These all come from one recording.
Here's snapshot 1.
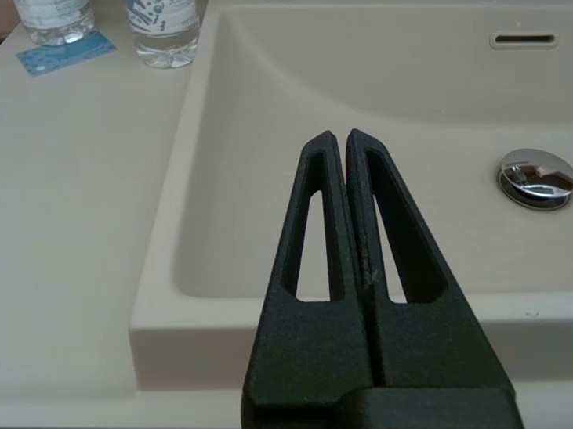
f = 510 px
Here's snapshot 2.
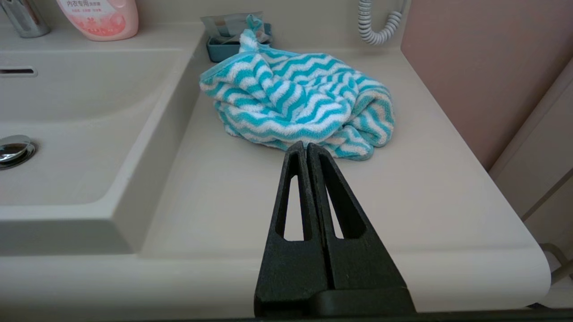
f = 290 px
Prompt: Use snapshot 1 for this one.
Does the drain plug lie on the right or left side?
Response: Right.

